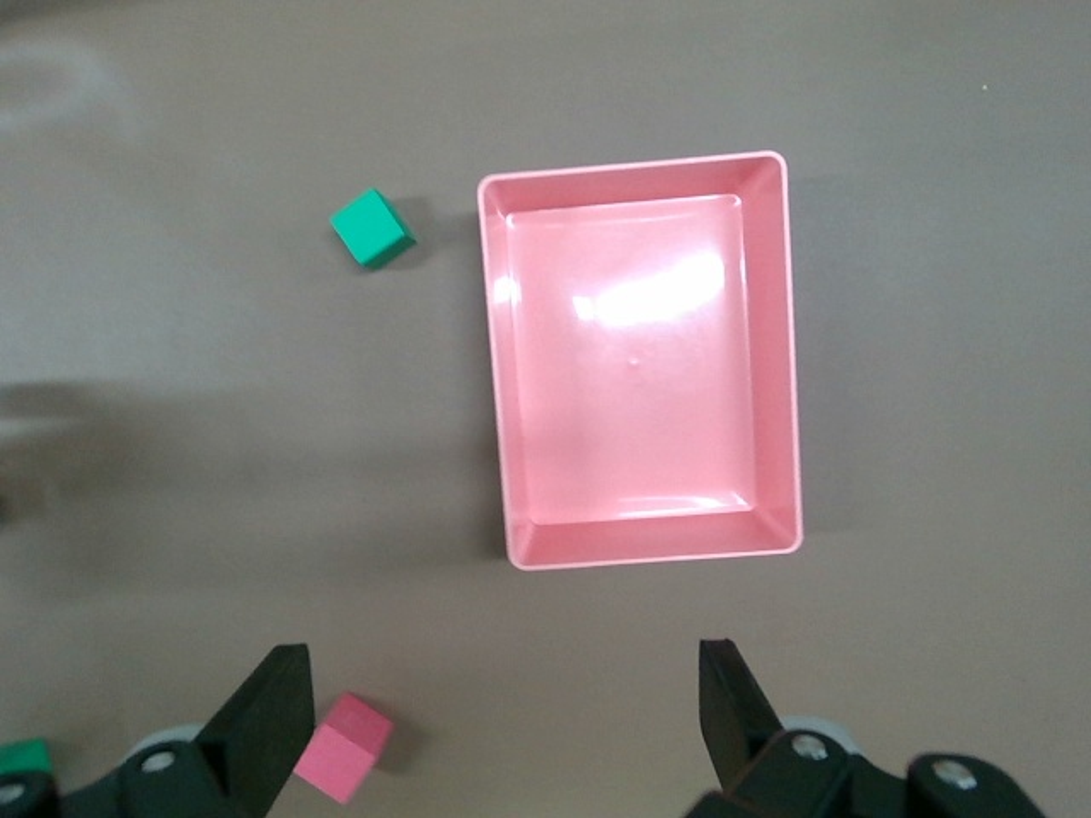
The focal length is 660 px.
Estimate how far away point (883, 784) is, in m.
0.102
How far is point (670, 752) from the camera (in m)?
0.668
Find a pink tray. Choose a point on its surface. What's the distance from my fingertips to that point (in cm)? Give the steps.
Where the fingertips would meet: pixel (506, 651), depth ≈ 16.4 cm
Pink tray: pixel (638, 280), depth ≈ 61.4 cm
Ahead = object depth - fingertip depth = 61.4 - 16.4 = 45.0 cm
Right of the fingertips ≈ 9.3 cm
Down from the fingertips ≈ -18.2 cm
Total distance = sqrt(ahead^2 + right^2 + down^2) = sqrt(45.0^2 + 9.3^2 + (-18.2)^2) = 49.4 cm
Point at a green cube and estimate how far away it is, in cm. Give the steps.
Pixel: (369, 225)
Opposite edges: (352, 203), (392, 258)
Size in the image = sqrt((392 - 352)^2 + (258 - 203)^2) = 68 px
Actual size ≈ 5.7 cm
Depth = focal length * actual size / size in the image = 660 * 5.7 / 68 = 55.3 cm
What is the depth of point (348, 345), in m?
0.634
